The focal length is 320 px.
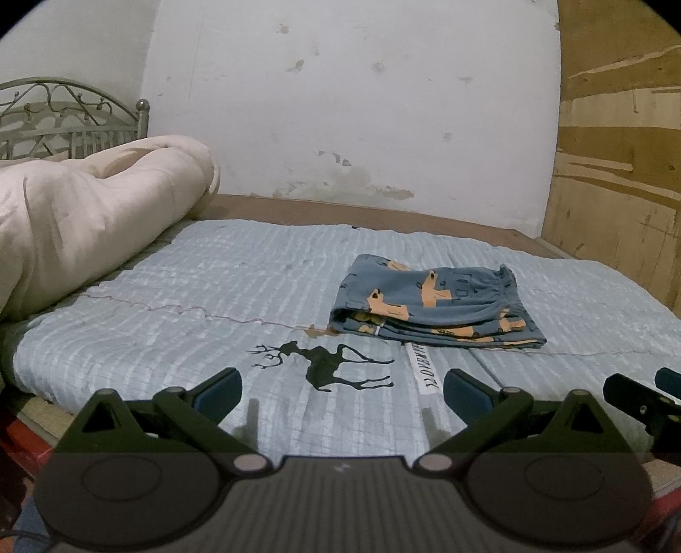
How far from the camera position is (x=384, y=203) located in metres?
1.487

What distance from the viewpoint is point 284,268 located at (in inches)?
18.61

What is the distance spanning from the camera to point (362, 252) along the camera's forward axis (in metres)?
0.586

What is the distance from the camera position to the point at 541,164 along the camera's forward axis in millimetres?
1306

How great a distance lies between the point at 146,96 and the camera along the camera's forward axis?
1.291 metres

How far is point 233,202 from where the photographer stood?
1301 millimetres

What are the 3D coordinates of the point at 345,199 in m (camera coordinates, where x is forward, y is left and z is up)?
(1.497, -0.005, 0.462)

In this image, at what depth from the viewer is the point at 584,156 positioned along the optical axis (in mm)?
1007

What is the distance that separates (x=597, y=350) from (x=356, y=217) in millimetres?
1003

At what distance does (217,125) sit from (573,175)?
1780mm

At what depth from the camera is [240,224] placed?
69.2 cm

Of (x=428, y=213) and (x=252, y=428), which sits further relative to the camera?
(x=428, y=213)

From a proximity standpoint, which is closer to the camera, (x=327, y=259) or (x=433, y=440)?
(x=433, y=440)

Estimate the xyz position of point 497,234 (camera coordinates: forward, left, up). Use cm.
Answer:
(125.3, -66.9, 26.3)

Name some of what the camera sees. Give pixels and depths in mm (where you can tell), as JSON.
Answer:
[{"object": "rolled cream duvet", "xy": [85, 217], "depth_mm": 320}, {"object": "blue pants", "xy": [434, 306], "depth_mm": 328}, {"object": "light blue bed cover", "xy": [238, 289], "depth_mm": 382}, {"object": "plywood panel", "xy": [622, 149]}, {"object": "metal headboard", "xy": [64, 115]}]

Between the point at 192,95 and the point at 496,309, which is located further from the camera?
the point at 192,95

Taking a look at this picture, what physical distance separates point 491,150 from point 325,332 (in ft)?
4.826

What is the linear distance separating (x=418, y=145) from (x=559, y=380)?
1.385 metres
